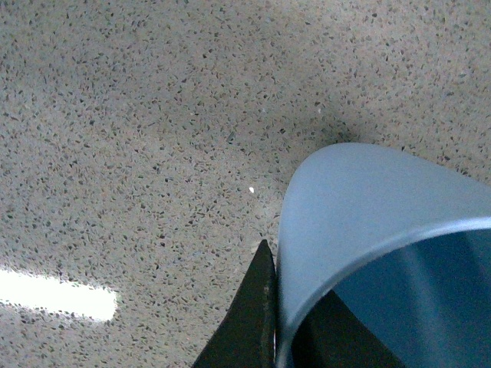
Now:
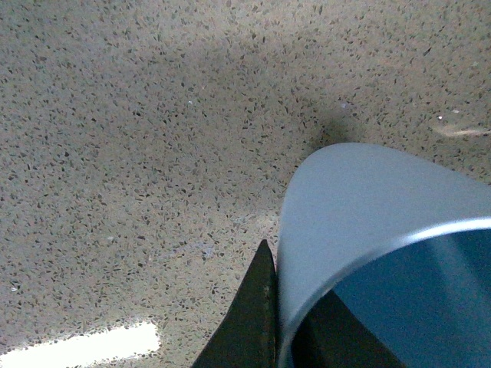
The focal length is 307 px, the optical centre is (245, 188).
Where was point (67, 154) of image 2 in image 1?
hidden
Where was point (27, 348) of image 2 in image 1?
out of view
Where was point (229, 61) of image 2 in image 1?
out of view
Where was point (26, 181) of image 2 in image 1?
hidden
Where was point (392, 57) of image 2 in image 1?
out of view
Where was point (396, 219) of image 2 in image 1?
on the gripper
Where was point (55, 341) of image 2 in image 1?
out of view
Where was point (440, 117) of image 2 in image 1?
out of view
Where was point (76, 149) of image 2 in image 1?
hidden
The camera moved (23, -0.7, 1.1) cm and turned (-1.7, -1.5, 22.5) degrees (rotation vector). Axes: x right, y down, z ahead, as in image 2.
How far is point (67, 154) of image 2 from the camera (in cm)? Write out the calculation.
Same point in image 1: hidden, so can't triangulate
Depth by eye: about 18.0 cm
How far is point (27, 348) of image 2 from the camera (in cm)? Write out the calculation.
Same point in image 1: out of view, so can't triangulate
Depth by eye: about 18.9 cm
